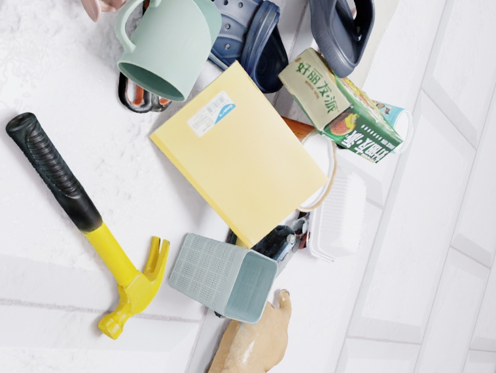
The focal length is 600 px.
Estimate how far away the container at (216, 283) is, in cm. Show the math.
Edge pixels: (175, 258), (269, 293)
Physical size ≈ 13.5 cm
Size in the image = √((269 − 175)² + (293 − 258)²) = 100 px
Depth = focal length × physical size ÷ size in the image = 600 × 13.5 ÷ 100 = 81.0 cm
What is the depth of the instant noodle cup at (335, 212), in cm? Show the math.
Edge pixels: (343, 169), (329, 261)
Physical size ≈ 16.3 cm
Size in the image = √((343 − 329)² + (261 − 169)²) = 93 px
Depth = focal length × physical size ÷ size in the image = 600 × 16.3 ÷ 93 = 105.2 cm
